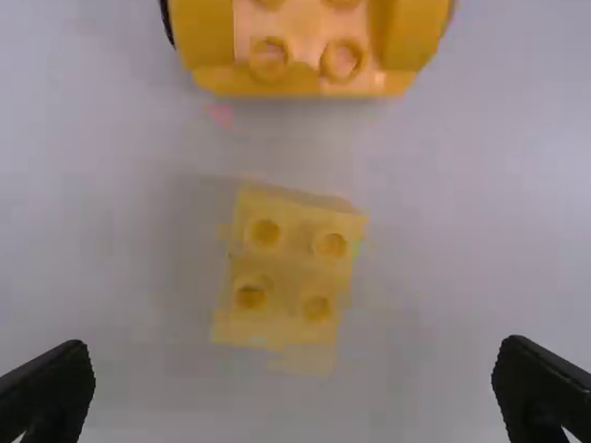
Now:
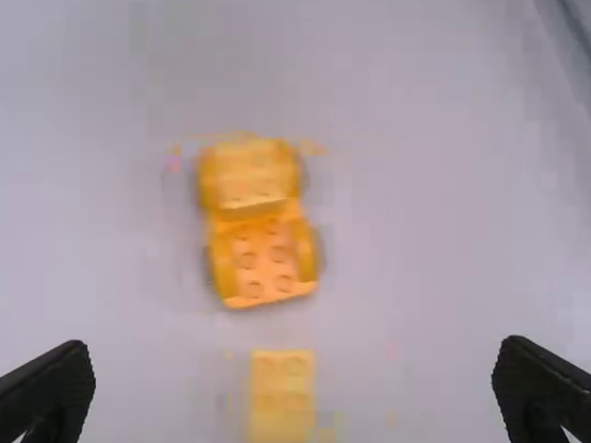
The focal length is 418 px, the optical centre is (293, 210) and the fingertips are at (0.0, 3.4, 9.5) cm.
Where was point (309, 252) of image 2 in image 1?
out of view
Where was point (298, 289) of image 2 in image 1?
[366, 83]
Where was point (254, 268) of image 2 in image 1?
[278, 9]
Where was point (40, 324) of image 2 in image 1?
out of view
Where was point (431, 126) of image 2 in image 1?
out of view
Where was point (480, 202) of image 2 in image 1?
out of view
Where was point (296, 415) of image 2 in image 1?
[305, 326]
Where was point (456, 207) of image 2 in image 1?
out of view
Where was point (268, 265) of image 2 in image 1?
[313, 8]
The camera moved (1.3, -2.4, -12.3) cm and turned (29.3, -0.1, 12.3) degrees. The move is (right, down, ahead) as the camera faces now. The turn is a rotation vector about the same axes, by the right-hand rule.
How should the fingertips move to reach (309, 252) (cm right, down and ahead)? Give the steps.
Same point in image 1: out of view, so can't triangulate
Depth by eye ≈ 21.6 cm
Right of the camera = (x − centre x) × depth ÷ focal length = (309 − 293) × 21.6 ÷ 418 = 0.8 cm
Down from the camera = (y − centre y) × depth ÷ focal length = (252 − 210) × 21.6 ÷ 418 = 2.2 cm
From the fingertips = (right, down, depth) − fingertips = (0.8, 2.2, 21.6) − (0.0, 3.4, 9.5) = (0.8, -1.2, 12.1) cm
Between the fingers? no
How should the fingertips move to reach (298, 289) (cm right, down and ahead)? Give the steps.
Same point in image 1: (366, 83)
Lens distortion: small
Without the rotation = (366, 83) rotated by (-29.3, 0.1, -12.3) degrees = (360, 288)
Parallax in x = 360 − 298 = 62 px
Pixels from centre = 360 − 293 = 67 px
Depth = (focal length × move right − pixels from centre × move ahead) ÷ parallax = (418 × 1.3 − 67 × (-12.3)) ÷ 62 = (543.4 − (-824.1)) ÷ 62 = 1367.5 ÷ 62 = 22.1 cm
Right of the camera = (x − centre x) × depth ÷ focal length = (298 − 293) × 22.1 ÷ 418 = 0.3 cm
Down from the camera = (y − centre y) × depth ÷ focal length = (289 − 210) × 22.1 ÷ 418 = 4.2 cm
From the fingertips = (right, down, depth) − fingertips = (0.3, 4.2, 22.1) − (0.0, 3.4, 9.5) = (0.3, 0.8, 12.6) cm
Between the fingers? no
